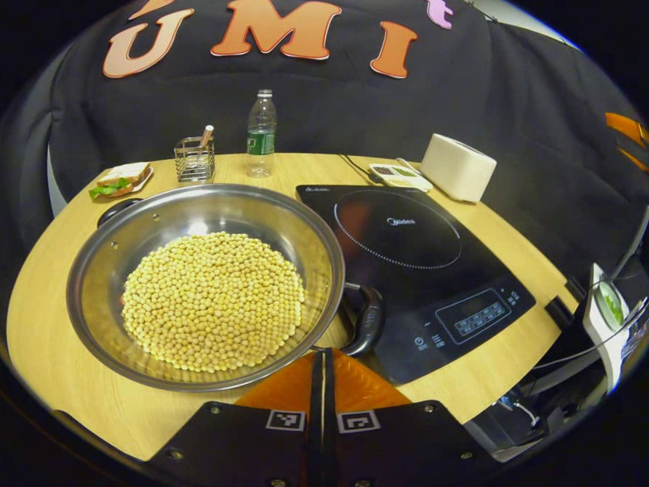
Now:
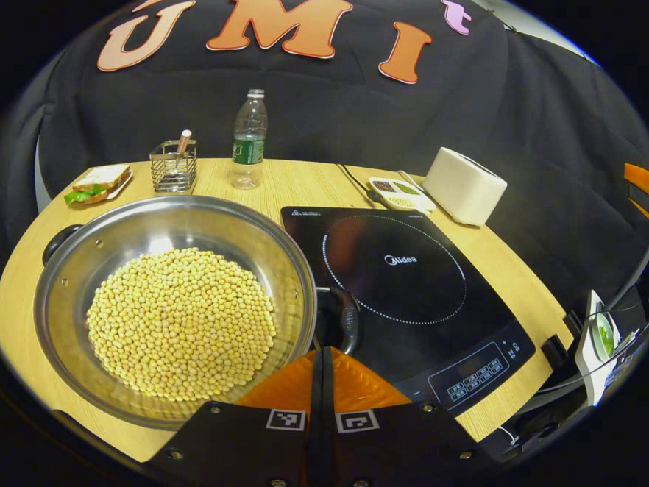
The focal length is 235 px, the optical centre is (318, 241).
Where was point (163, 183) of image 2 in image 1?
[185, 174]
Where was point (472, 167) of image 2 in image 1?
[462, 149]
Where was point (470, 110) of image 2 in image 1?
[460, 99]
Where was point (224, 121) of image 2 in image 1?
[233, 120]
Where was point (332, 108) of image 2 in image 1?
[331, 104]
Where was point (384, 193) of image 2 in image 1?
[384, 175]
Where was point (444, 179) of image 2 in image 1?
[438, 161]
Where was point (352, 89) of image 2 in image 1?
[348, 86]
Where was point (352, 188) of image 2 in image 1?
[354, 173]
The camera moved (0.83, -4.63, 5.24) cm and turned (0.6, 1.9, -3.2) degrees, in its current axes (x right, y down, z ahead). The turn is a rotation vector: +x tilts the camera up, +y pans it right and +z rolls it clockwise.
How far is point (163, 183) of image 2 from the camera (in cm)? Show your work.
In image 1: (185, 174)
Lens distortion: too large to triangulate
Estimated depth ≈ 35.0 cm
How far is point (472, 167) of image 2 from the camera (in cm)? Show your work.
In image 1: (462, 149)
Lens distortion: too large to triangulate
Estimated depth ≈ 45.1 cm
